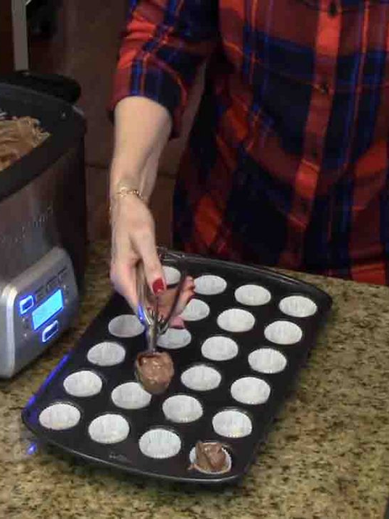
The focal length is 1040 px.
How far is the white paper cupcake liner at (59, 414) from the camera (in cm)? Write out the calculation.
Endpoints: (38, 416), (80, 416)
Physical span ≈ 3.8 cm
Span in pixels = 80 - 38 = 42 px
Depth = focal length × physical span / span in pixels = 1040 × 3.8 / 42 = 94.1 cm
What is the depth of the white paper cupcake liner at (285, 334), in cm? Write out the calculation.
Endpoints: (263, 332), (302, 332)
Physical span ≈ 3.9 cm
Span in pixels = 302 - 263 = 39 px
Depth = focal length × physical span / span in pixels = 1040 × 3.9 / 39 = 104.0 cm
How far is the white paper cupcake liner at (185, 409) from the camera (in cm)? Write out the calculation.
Endpoints: (162, 408), (202, 408)
Physical span ≈ 3.7 cm
Span in pixels = 202 - 162 = 40 px
Depth = focal length × physical span / span in pixels = 1040 × 3.7 / 40 = 96.2 cm
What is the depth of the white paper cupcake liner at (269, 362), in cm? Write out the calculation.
Endpoints: (247, 360), (287, 360)
Physical span ≈ 3.8 cm
Span in pixels = 287 - 247 = 40 px
Depth = focal length × physical span / span in pixels = 1040 × 3.8 / 40 = 98.8 cm
